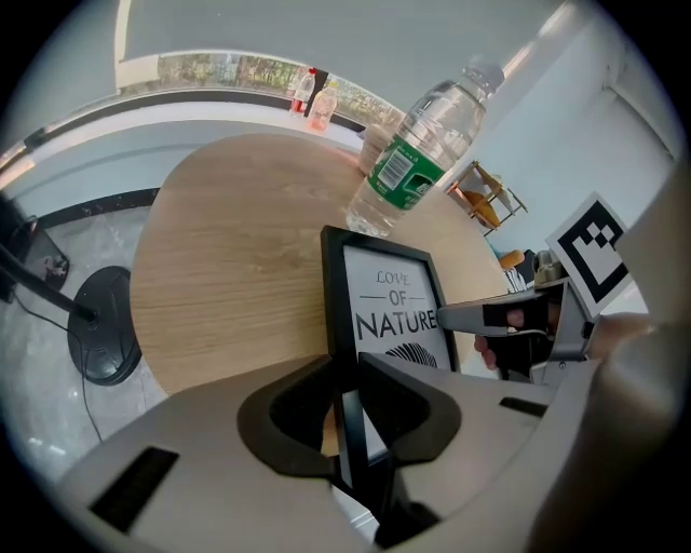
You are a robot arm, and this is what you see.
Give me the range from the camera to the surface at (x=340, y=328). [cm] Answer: 11.1 centimetres.
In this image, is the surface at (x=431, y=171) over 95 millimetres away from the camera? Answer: Yes.
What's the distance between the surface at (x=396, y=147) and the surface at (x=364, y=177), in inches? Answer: 8.2 inches.
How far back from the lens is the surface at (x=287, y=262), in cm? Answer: 15.4 centimetres.
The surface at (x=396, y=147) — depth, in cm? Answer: 13.2 centimetres.
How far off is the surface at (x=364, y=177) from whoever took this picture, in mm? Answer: 322 millimetres.
